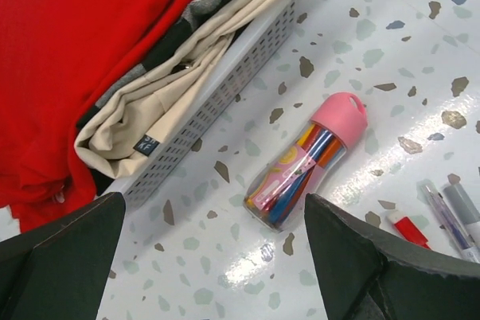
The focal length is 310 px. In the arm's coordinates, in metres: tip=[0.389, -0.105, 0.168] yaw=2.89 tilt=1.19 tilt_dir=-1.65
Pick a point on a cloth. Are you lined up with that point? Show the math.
Cloth: at (68, 23)
Where the gripper would land, going straight down: (272, 219)
Gap right in the picture ~ -0.114 m
Gap up in the picture ~ 0.133 m
Picture right, in the arm's axes = (cos(yaw), sin(yaw)) = (cos(2.89), sin(2.89)) = (-0.969, 0.249)
Picture up, in the arm's axes = (-sin(yaw), cos(yaw)) = (-0.249, -0.969)
Move = gap right * picture right + gap up * picture up = -0.114 * (-0.969, 0.249) + 0.133 * (-0.249, -0.969) = (0.077, -0.157) m
New position = tip + move = (0.389, -0.105) + (0.077, -0.157) = (0.466, -0.262) m
Distance to move = sqrt(0.077**2 + (-0.157)**2) = 0.175 m
Lined up (within 0.02 m)? 0.175 >= 0.02, so no
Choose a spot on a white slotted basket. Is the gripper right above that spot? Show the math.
White slotted basket: at (212, 106)
Where the gripper would land, going straight down: (272, 219)
Gap right in the picture ~ -0.050 m
Gap up in the picture ~ 0.104 m
Picture right, in the arm's axes = (cos(yaw), sin(yaw)) = (cos(2.89), sin(2.89)) = (-0.969, 0.249)
Picture up, in the arm's axes = (-sin(yaw), cos(yaw)) = (-0.249, -0.969)
Move = gap right * picture right + gap up * picture up = -0.050 * (-0.969, 0.249) + 0.104 * (-0.249, -0.969) = (0.023, -0.113) m
New position = tip + move = (0.389, -0.105) + (0.023, -0.113) = (0.412, -0.218) m
Distance to move = sqrt(0.023**2 + (-0.113)**2) = 0.115 m
Lined up (within 0.02 m)? 0.115 >= 0.02, so no
